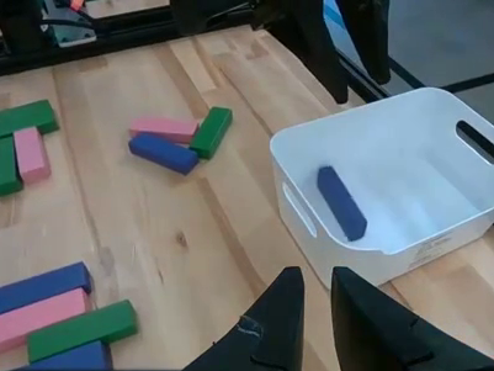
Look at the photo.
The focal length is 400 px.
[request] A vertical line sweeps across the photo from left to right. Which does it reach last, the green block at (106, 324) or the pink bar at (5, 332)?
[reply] the green block
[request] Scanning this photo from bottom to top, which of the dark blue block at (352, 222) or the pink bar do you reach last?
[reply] the dark blue block
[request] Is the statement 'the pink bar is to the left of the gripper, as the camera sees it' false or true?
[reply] true
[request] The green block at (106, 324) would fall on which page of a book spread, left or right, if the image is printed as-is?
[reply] left
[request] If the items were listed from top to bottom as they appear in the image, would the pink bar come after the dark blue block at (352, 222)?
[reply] yes
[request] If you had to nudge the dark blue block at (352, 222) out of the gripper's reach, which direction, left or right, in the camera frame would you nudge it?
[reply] right
